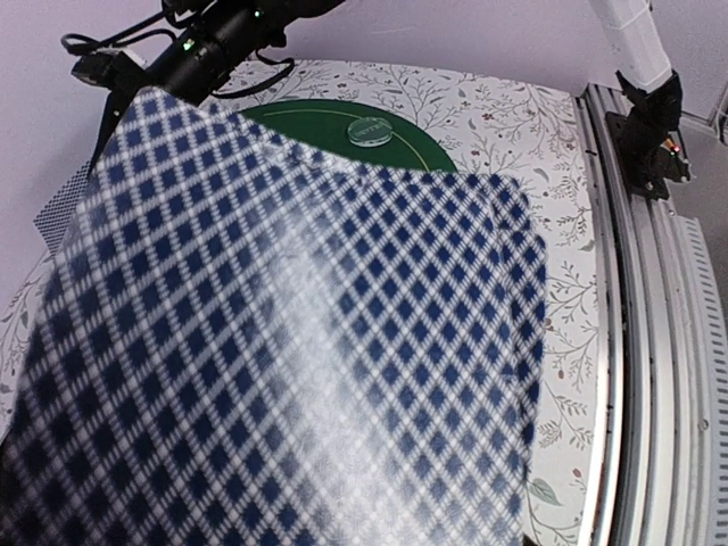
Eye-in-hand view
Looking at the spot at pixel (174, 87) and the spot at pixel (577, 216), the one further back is the spot at pixel (577, 216).
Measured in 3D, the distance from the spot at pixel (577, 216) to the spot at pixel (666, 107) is 193 mm.
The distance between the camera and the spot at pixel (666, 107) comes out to 346 mm.
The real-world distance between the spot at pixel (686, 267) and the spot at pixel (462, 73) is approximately 482 mm.
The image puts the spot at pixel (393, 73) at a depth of 623 mm.
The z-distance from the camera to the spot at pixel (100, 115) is 484 mm.
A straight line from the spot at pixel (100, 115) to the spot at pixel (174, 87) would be 368 mm long.
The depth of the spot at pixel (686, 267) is 343 mm.
